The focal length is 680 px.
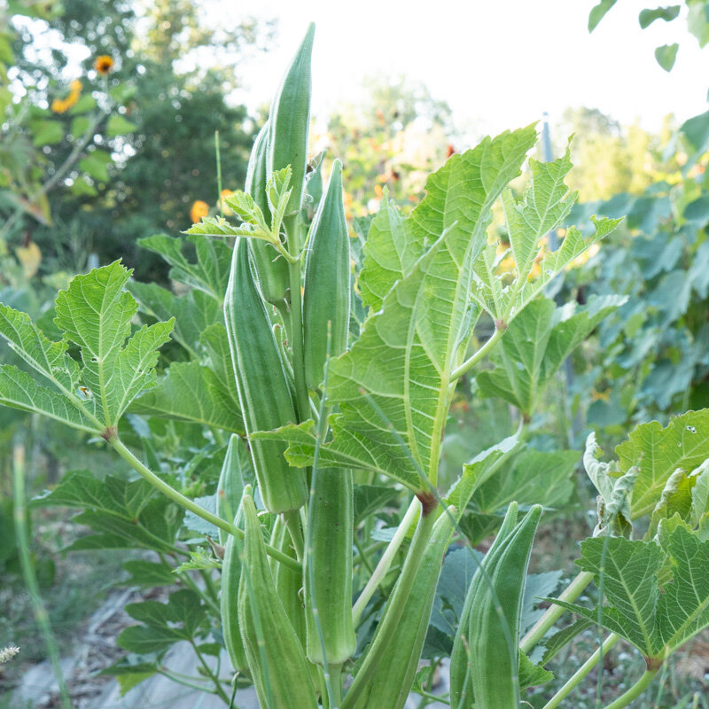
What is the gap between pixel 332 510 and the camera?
0.56 metres

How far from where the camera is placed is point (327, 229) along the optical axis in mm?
574

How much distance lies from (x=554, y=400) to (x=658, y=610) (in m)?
2.46

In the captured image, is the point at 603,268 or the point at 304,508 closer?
the point at 304,508

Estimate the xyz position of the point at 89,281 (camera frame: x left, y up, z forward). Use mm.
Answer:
(203, 56, 519)

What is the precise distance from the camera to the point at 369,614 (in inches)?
35.5

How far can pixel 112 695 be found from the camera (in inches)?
63.3

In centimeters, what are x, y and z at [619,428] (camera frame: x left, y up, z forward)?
(-97, -27, 248)

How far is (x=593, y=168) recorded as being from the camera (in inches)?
543

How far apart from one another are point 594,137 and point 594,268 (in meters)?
16.9

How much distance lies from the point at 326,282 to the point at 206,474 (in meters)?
0.50

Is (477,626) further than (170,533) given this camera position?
No

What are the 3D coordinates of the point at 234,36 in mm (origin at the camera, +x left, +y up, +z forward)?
(2814, 7445, 15852)

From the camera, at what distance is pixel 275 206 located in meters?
0.51

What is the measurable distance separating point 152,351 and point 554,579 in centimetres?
50

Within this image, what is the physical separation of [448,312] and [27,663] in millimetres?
1889

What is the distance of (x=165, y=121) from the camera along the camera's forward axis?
11.8 m

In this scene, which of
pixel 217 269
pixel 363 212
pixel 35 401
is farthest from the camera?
pixel 363 212

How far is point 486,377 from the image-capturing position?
3.10 feet

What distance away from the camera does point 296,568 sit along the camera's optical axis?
0.59 m

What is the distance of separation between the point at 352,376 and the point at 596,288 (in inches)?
122

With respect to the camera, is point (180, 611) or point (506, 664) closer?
point (506, 664)

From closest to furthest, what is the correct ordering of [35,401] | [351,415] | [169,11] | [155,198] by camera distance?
[351,415]
[35,401]
[155,198]
[169,11]
